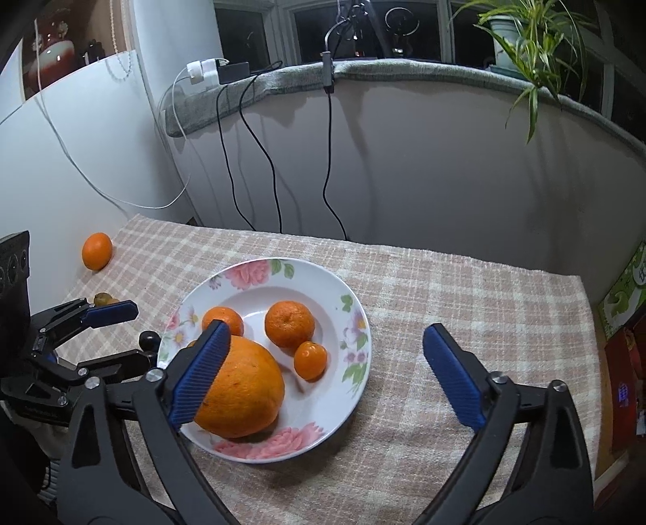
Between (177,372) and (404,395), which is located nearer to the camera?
(177,372)

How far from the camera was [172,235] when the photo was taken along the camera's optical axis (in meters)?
0.354

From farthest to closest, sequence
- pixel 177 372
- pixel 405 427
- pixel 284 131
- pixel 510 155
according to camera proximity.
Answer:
pixel 284 131
pixel 510 155
pixel 405 427
pixel 177 372

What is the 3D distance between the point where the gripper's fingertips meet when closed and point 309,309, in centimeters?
8.4

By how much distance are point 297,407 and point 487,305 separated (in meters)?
0.191

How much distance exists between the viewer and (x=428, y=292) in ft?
0.732

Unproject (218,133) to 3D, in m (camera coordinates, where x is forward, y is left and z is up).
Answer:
(0.436, 0.221, 0.253)

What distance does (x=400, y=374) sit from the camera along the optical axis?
0.172 meters

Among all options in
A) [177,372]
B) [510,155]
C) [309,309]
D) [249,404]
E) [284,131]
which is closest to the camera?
[177,372]

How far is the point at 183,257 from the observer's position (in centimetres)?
31.2

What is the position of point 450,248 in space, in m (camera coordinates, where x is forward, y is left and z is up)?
(0.448, -0.248, 0.012)

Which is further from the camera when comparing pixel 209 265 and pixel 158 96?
pixel 158 96

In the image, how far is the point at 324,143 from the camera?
0.395 meters

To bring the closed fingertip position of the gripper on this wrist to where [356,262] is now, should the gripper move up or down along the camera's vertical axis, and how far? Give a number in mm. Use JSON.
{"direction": "up", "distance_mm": 29}

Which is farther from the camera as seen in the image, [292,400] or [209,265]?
[209,265]

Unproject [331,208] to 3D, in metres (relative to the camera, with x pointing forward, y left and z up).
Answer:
(0.488, -0.013, 0.093)

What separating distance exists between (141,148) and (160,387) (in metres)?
0.613

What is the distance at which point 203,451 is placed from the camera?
132mm

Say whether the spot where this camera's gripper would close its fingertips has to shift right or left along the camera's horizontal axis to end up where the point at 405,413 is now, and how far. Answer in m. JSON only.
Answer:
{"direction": "right", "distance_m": 0.057}

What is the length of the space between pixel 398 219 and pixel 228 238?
302 millimetres

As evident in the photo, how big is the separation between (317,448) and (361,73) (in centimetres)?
42.6

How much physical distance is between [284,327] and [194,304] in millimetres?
101

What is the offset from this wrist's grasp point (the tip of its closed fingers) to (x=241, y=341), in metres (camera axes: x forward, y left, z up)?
(0.023, 0.057, -0.021)

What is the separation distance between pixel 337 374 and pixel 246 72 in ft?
1.737

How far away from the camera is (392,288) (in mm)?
234

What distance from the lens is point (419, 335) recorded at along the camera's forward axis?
0.193m

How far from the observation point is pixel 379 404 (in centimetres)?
15.7
